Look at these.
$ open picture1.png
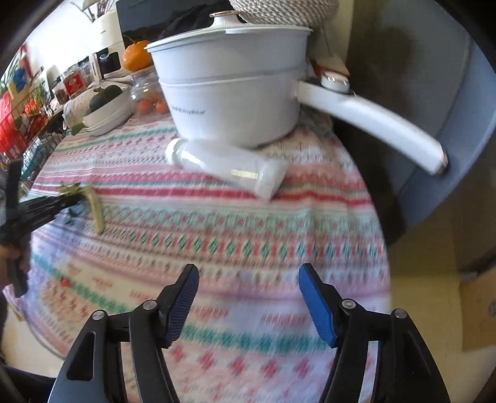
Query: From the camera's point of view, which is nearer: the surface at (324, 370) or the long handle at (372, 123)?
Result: The surface at (324, 370).
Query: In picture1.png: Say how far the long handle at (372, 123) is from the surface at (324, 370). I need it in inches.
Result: 9.8 inches.
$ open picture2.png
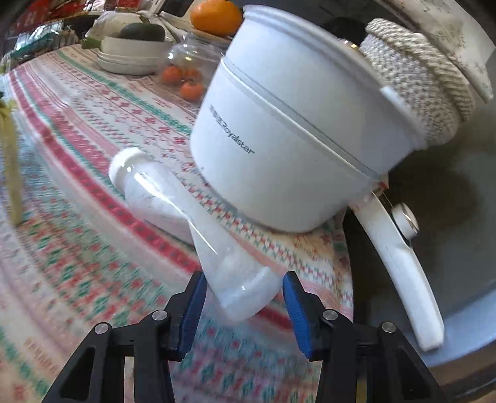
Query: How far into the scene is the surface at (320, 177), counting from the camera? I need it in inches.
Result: 5.9 inches.
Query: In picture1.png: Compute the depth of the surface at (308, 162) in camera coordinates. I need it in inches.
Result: 9.4 inches.
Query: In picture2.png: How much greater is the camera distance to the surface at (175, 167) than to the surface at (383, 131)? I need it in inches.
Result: 3.8 inches.
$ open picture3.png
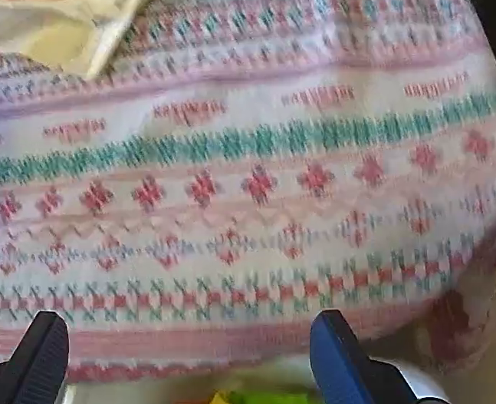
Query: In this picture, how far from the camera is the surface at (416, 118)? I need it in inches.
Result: 9.3 inches.
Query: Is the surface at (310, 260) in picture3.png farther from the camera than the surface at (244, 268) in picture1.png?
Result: Yes.
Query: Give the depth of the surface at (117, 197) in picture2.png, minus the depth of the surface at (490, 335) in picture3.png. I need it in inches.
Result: -7.5 inches.
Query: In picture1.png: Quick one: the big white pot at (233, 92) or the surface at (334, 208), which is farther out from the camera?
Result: The surface at (334, 208).
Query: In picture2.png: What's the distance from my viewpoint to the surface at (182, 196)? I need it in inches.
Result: 5.3 inches.
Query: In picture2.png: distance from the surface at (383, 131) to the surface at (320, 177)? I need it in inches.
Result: 2.4 inches.
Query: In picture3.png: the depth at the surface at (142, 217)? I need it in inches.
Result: 9.1 inches.
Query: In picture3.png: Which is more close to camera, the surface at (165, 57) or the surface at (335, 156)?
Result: The surface at (335, 156).
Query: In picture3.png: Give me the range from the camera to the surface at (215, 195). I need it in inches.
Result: 9.1 inches.
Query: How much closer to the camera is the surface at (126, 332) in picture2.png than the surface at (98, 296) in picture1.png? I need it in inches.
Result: 4.0 inches.
